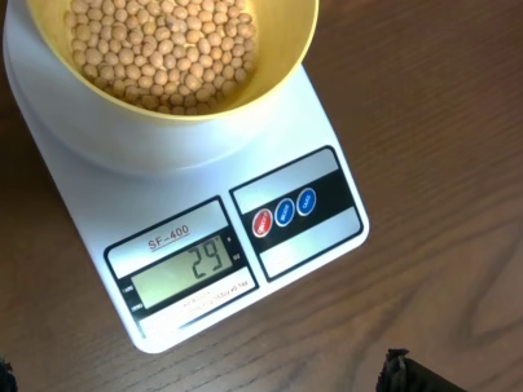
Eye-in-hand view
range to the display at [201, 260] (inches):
8.9
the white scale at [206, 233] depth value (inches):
8.9
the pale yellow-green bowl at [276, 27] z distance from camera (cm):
20.2
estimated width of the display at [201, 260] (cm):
1.8
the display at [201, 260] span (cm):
5.2
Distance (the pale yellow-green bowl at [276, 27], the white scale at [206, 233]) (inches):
4.2
